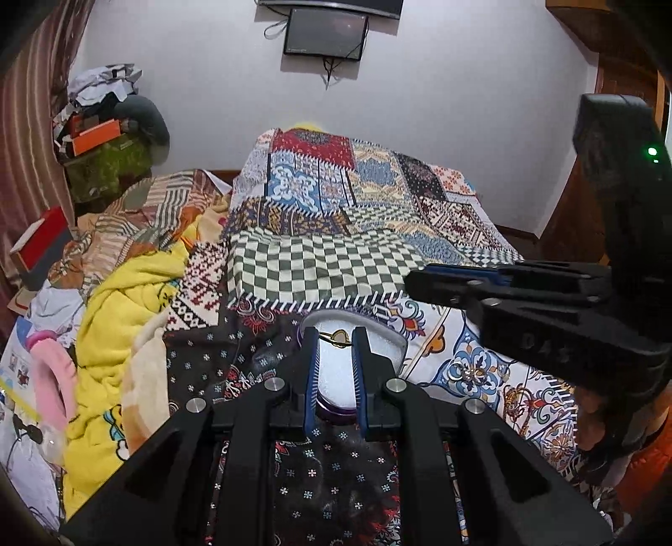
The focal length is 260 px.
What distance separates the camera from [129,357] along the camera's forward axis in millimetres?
223

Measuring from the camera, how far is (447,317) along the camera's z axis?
270 millimetres

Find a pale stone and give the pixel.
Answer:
(336,336)

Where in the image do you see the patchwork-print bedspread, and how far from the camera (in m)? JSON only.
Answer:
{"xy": [318, 260], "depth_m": 0.314}

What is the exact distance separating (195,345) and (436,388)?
24.1cm

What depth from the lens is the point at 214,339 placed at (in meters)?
0.219

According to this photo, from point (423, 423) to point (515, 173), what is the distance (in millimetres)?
2125

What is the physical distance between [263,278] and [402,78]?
1.437m

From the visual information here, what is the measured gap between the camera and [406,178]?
71.0 centimetres

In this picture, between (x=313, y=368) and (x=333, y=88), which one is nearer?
(x=313, y=368)

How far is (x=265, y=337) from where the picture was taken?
23.4 cm

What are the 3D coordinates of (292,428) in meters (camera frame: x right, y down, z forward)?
(-0.013, 0.046, 0.064)

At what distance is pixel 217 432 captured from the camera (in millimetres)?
61

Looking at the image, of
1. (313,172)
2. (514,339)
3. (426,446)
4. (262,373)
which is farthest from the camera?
(313,172)

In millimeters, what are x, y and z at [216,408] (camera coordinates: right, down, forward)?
(-39, 45, 68)

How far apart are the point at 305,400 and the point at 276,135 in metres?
0.791

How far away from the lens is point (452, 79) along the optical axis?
43.25 inches

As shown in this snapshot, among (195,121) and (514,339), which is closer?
(514,339)

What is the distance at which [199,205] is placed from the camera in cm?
78.4
